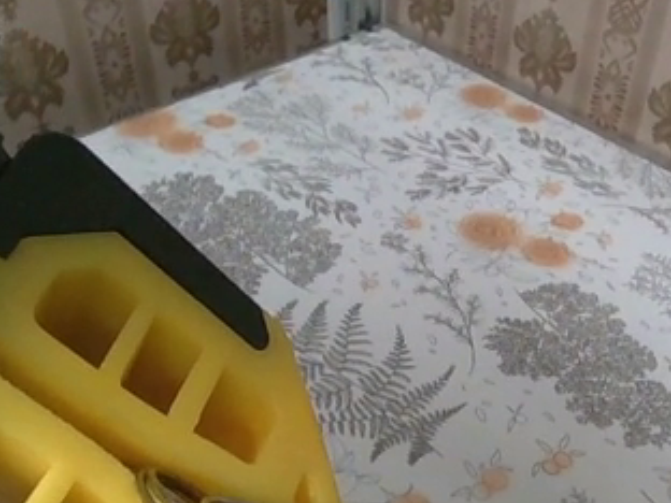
Input: Please tell me the depth of the spot at pixel [145, 106] as seen from the camera. A rough figure will do.
Output: about 30 inches
Input: Please tell me the depth of the spot at pixel [611, 403] as seen from the camera. A rough figure will do.
Output: about 17 inches
Input: How much extra depth does the spot at pixel [291, 145] have over the spot at pixel [207, 405]? A rough figure will do.
Output: about 21 inches
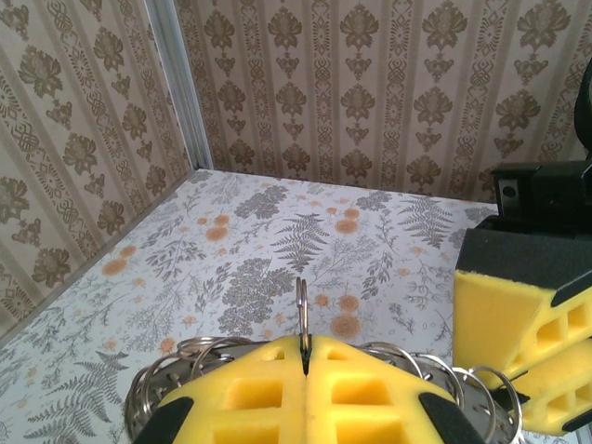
Input: Please tell me the depth of the spot at pixel [501, 406] as seen from the camera. A rough figure will do.
Output: about 5 inches
Input: Please tell me the depth of the spot at pixel [486, 102] as seen from the camera. A rough figure will do.
Output: about 25 inches
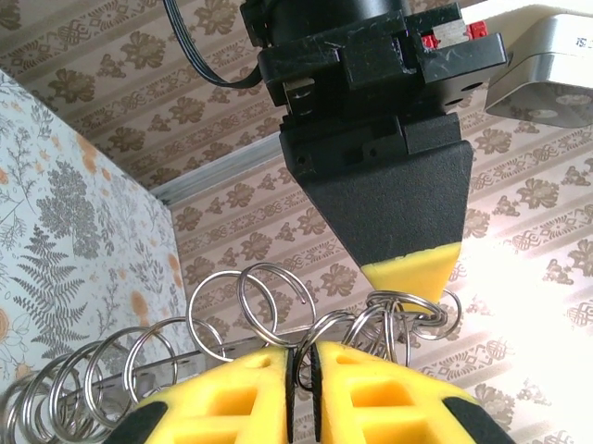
Input: Please tell me the depth of the spot at pixel [384, 107] as seen from the camera. A rough figure will do.
Output: about 5 inches
Input: Please tell me the depth of the spot at pixel [43, 55] as seen from the camera. A rough figure will do.
Output: about 22 inches
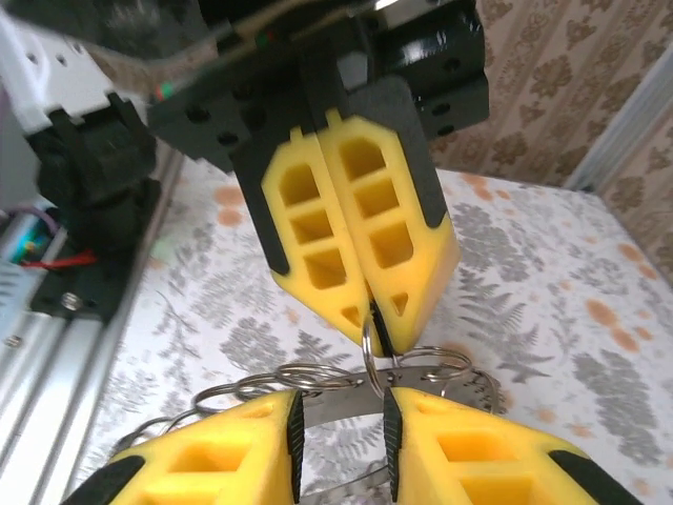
Input: Please tell me the depth of the spot at pixel [442, 31] as seen from the camera. A rough figure will do.
Output: about 5 inches
Input: Please tell me the depth of the spot at pixel [535, 320] as seen from the camera. A rough figure will do.
Output: about 19 inches
